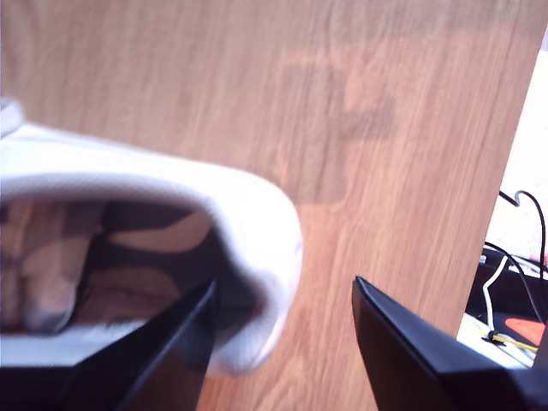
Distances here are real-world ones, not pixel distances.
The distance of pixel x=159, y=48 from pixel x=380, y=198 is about 14.1 cm.
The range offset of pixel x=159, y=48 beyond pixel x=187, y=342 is 10.2 cm.
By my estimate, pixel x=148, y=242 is 21.0 cm from the camera.
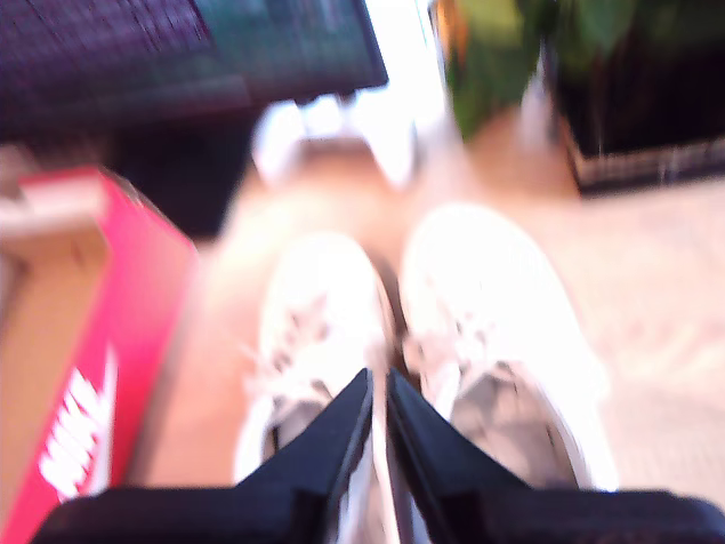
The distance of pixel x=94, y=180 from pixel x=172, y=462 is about 21.2 cm.
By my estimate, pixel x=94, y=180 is 38.5 cm from the camera.
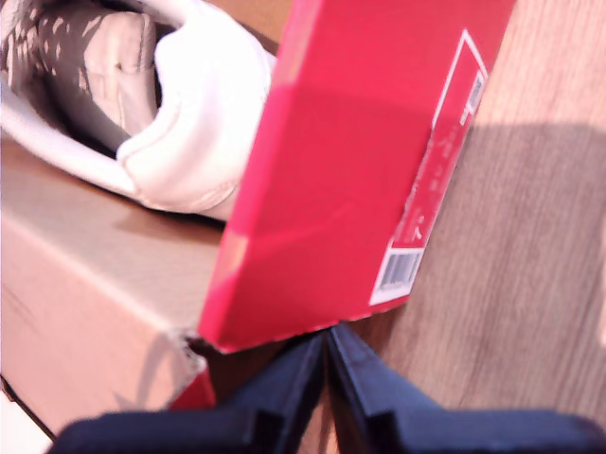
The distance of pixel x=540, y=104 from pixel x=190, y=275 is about 13.3 cm.
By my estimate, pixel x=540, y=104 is 15.4 cm from the camera.
